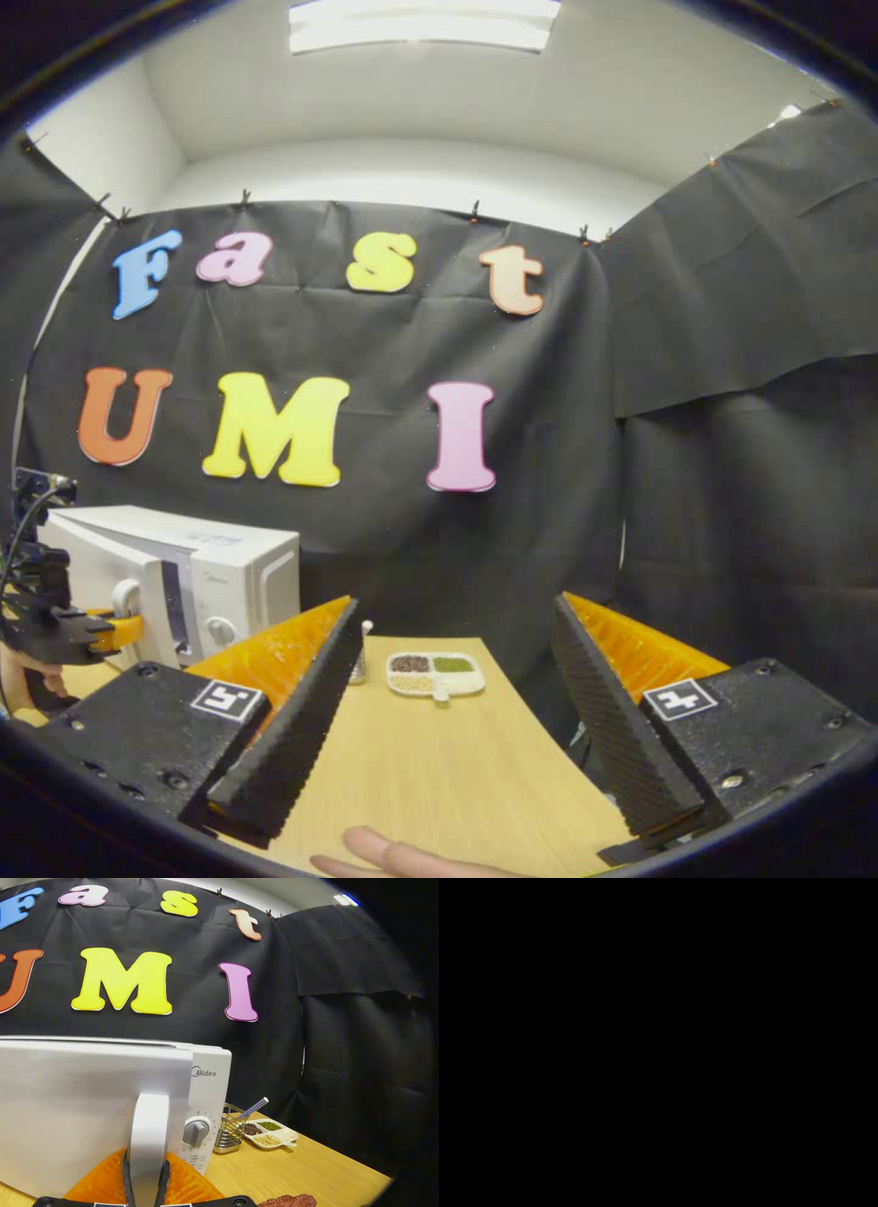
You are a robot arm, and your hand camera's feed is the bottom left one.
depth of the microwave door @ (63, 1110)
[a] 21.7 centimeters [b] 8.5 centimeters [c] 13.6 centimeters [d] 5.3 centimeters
b
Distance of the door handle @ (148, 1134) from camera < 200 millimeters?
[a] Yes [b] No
a
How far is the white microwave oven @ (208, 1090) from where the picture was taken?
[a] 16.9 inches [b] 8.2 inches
b
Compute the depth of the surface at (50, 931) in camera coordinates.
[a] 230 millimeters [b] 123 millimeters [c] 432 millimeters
c
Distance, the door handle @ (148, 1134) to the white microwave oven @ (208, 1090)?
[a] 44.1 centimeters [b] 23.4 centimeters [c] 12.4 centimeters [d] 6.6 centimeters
c
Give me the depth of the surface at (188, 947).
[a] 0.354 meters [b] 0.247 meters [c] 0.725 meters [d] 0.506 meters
c
